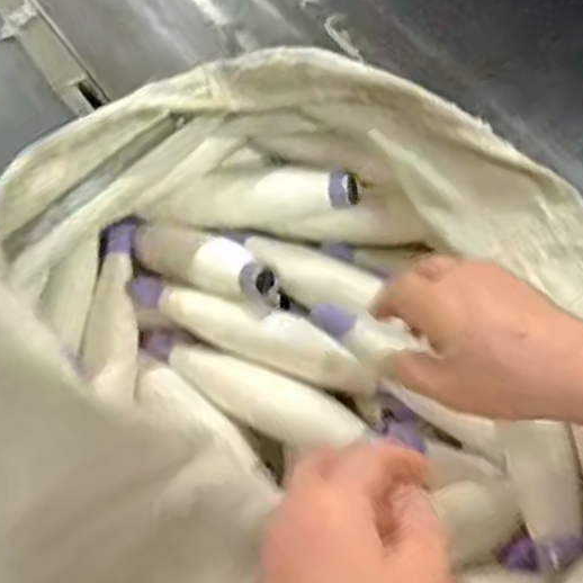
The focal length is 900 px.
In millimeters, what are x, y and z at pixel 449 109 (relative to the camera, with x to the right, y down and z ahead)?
(95, -110, 545)

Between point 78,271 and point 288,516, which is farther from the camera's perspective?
point 78,271

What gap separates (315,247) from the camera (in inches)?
25.71

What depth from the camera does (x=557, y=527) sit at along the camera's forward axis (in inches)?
19.17

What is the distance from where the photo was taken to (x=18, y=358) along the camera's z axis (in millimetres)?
370

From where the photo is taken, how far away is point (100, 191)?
58.5cm

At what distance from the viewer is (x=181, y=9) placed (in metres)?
2.115

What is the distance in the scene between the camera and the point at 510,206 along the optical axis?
54.0cm

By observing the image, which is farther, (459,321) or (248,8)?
(248,8)

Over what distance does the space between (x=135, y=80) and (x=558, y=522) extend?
1.712 m

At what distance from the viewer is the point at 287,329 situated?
589 mm

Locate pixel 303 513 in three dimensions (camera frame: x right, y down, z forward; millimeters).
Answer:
(4, 81, 329)

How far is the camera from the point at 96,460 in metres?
0.392

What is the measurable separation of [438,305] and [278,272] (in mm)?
217

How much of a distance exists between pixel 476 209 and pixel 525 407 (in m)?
0.188

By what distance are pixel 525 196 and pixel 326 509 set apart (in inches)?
10.90

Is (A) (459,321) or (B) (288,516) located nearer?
(B) (288,516)

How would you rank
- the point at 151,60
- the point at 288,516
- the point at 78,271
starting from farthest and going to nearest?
1. the point at 151,60
2. the point at 78,271
3. the point at 288,516

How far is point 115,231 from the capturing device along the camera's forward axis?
672 millimetres

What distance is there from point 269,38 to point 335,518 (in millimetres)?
1809

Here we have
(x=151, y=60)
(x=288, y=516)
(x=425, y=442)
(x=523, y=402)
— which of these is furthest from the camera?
(x=151, y=60)

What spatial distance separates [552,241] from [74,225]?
0.960 feet

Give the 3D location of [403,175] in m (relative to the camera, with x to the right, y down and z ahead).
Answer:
(0.071, -0.074, 0.569)
